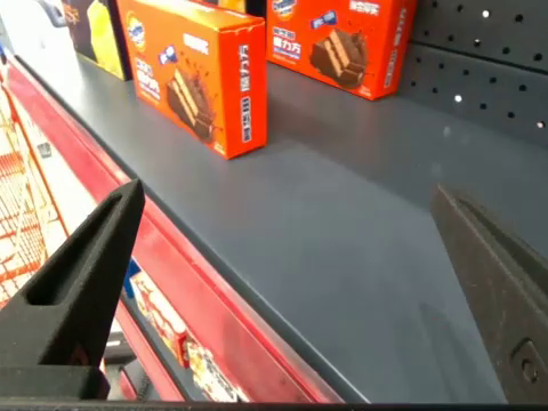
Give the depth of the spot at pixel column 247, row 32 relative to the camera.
Its depth is about 278 millimeters.
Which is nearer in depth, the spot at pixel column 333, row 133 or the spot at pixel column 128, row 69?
The spot at pixel column 333, row 133, it seems.
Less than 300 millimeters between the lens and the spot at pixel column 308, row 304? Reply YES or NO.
YES
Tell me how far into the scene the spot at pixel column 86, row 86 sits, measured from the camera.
438 millimeters or so.
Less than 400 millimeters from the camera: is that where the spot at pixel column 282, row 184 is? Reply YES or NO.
YES
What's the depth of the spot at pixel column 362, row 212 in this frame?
About 276 millimeters.
